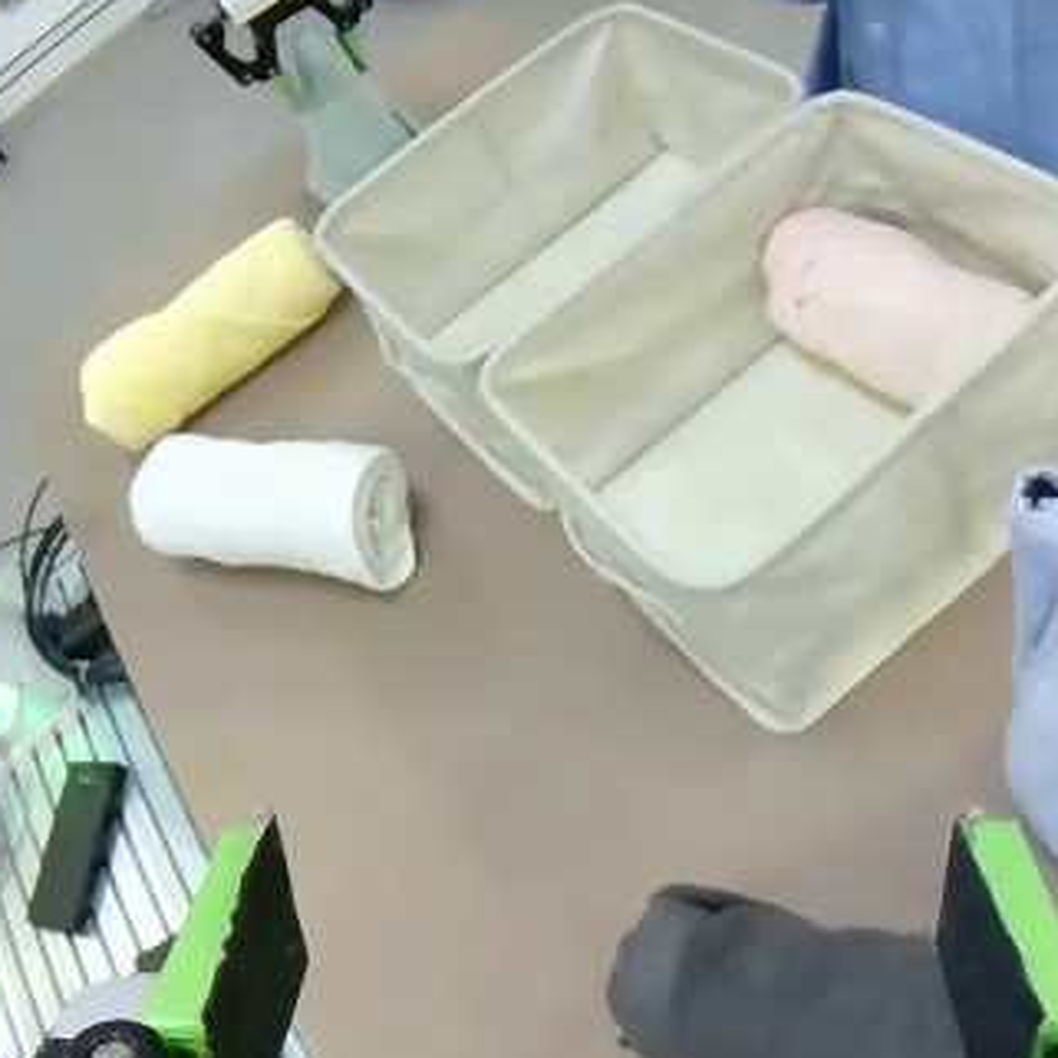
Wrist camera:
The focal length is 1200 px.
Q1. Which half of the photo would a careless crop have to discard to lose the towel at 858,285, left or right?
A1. right

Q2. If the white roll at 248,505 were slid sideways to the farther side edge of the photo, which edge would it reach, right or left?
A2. right

